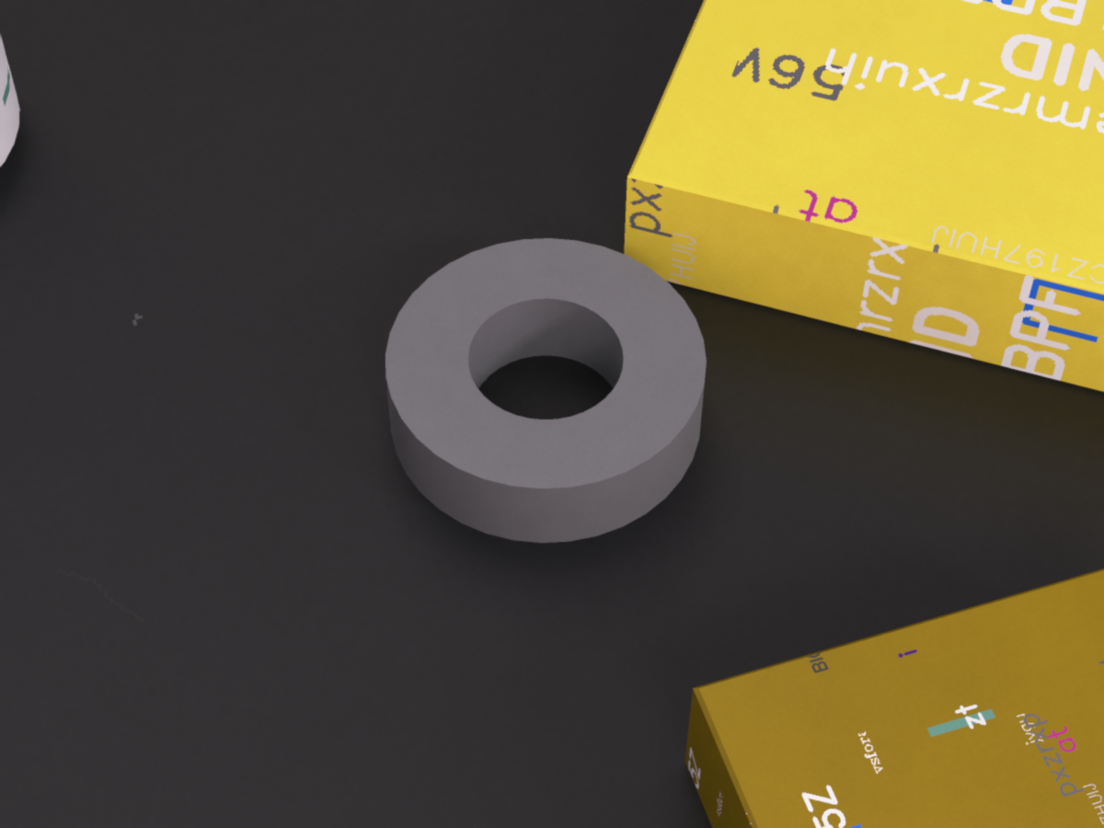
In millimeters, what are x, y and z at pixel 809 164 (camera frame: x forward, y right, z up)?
(464, 55, 53)

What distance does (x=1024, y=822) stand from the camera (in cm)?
37.3

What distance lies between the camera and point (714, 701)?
38.7 centimetres

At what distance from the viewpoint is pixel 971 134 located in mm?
469

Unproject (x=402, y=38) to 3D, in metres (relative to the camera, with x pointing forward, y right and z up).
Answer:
(0.533, -0.037, 0.092)

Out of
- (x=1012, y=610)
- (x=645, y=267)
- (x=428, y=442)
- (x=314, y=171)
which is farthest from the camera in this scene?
(x=314, y=171)

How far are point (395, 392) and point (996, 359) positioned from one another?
131 millimetres

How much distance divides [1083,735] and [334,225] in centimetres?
20.7

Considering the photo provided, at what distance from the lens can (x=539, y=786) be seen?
40.9 cm

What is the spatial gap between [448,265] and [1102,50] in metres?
0.155

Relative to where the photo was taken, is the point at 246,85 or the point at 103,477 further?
the point at 246,85

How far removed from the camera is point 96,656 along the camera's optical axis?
1.398 ft

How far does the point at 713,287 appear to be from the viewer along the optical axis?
1.577ft

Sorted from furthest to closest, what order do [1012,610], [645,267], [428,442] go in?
[645,267], [428,442], [1012,610]

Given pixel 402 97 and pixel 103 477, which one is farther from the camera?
pixel 402 97

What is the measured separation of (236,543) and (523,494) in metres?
0.061

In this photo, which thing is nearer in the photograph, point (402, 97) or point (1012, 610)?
point (1012, 610)

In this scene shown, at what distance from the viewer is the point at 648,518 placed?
17.57 inches

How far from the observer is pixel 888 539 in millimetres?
443

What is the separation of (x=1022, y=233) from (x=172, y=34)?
21.5 cm

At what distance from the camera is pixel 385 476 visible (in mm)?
453

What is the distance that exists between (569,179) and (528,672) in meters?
0.132

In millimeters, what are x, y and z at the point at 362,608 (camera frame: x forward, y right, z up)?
(433, -38, -39)
